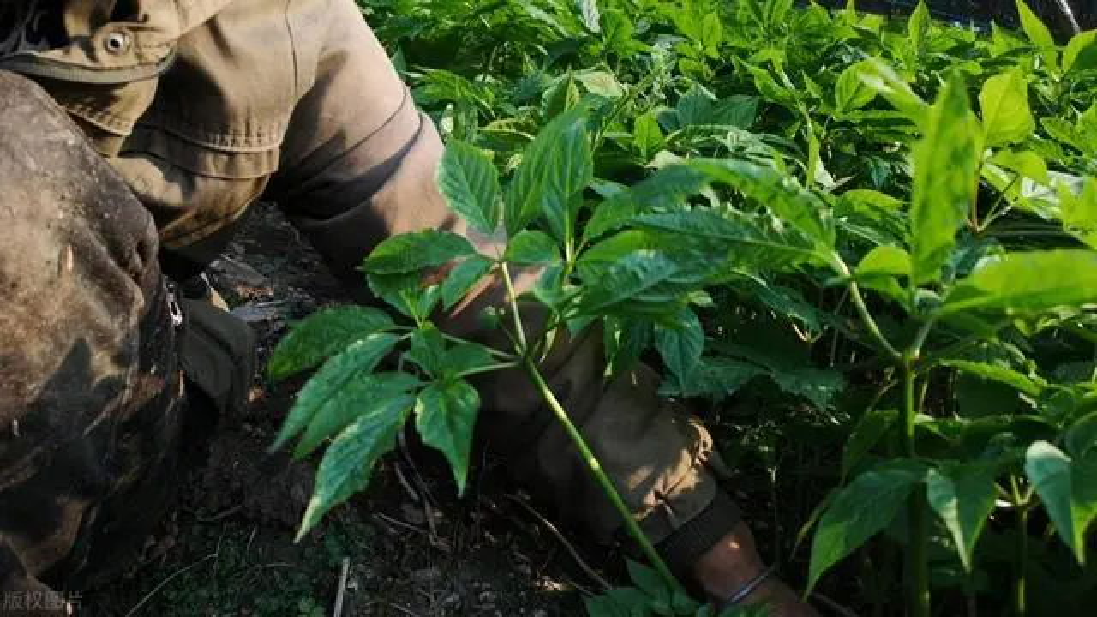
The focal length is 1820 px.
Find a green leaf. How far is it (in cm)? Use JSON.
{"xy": [943, 180], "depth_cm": 121.3}
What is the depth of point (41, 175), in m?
1.51
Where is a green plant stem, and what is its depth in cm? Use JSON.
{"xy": [602, 477], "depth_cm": 150.9}
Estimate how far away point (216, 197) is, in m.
1.74
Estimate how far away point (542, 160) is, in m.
1.43
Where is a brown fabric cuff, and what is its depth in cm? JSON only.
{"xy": [700, 535], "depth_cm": 173.0}
